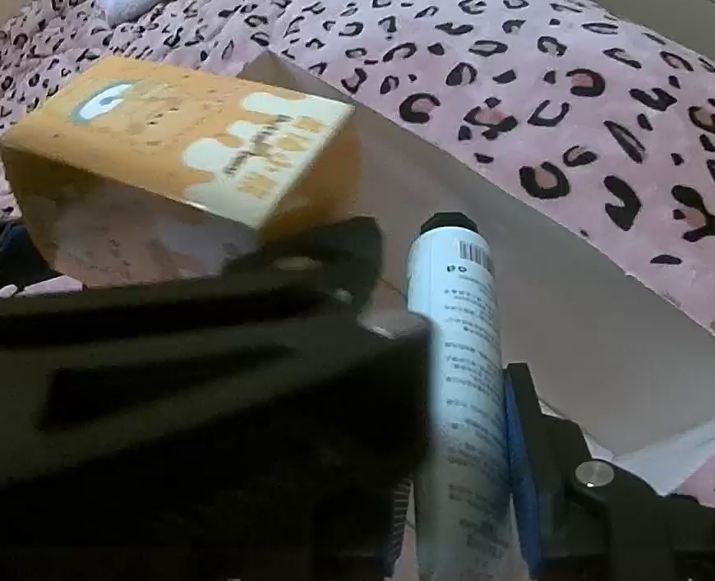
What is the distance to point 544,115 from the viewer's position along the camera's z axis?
1.177 feet

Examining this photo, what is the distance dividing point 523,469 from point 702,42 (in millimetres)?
1123

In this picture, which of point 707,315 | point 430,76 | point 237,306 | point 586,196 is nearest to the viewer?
point 237,306

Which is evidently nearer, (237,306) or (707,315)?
(237,306)

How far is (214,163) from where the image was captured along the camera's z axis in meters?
0.094

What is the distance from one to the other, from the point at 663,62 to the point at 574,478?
43.6 cm

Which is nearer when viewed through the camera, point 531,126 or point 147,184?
point 147,184

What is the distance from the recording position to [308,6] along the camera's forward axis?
0.596 m

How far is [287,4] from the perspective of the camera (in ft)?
2.038

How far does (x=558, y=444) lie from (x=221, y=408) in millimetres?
62

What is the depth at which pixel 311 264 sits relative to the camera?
0.084 meters

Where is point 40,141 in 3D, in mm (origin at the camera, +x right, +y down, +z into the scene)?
(-75, -31, 97)

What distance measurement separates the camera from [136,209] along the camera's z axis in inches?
3.67

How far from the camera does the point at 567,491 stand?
7.1 cm

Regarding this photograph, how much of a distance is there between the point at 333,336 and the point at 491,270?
0.254 ft

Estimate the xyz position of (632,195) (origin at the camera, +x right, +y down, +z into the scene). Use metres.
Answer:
(0.189, -0.064, 0.308)

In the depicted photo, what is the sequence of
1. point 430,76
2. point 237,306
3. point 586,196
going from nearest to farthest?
1. point 237,306
2. point 586,196
3. point 430,76

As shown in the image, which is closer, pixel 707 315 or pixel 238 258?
pixel 238 258

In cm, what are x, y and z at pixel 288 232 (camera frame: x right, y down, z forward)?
(-1.3, -1.1, 9.6)

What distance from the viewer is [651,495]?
6.5 centimetres

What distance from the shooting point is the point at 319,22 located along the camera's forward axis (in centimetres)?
55.8

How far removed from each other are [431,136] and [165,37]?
0.562 metres

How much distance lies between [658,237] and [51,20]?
4.028ft
